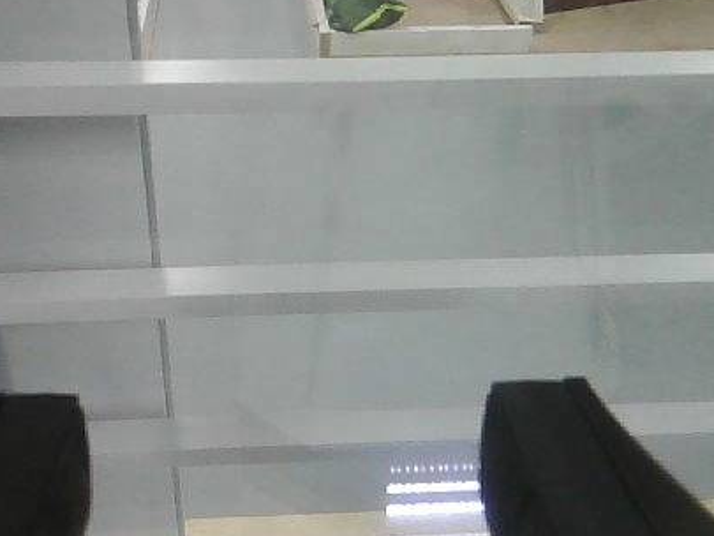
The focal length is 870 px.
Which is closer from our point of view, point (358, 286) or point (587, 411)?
point (587, 411)

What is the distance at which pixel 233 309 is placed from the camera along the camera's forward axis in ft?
1.019

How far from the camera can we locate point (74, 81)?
265 mm

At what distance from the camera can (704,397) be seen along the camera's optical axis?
1.047 ft

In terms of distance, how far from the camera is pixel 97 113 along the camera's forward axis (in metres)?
0.273

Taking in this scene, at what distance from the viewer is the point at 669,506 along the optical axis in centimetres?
9.7

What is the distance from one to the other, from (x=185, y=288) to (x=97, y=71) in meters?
0.079

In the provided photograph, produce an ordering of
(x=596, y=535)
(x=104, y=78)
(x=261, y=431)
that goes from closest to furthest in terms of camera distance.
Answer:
(x=596, y=535) → (x=104, y=78) → (x=261, y=431)

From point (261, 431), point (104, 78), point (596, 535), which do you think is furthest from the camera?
point (261, 431)

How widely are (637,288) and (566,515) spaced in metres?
0.248

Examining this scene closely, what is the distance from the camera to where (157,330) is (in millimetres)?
310

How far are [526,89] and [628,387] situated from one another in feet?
0.368

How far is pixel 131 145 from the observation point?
0.291 m

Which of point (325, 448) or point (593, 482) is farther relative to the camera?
point (325, 448)

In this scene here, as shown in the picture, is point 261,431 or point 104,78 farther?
point 261,431

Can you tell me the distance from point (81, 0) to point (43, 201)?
0.229 feet

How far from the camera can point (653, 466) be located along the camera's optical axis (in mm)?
105

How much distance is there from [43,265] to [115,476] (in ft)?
0.264

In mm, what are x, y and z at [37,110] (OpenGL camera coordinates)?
(-99, 49, -263)

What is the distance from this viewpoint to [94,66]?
0.281 meters

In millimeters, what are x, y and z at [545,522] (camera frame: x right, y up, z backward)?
(20, -27, -96)

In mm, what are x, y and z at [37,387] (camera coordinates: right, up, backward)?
(-116, -44, -315)

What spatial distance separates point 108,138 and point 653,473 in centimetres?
22.4
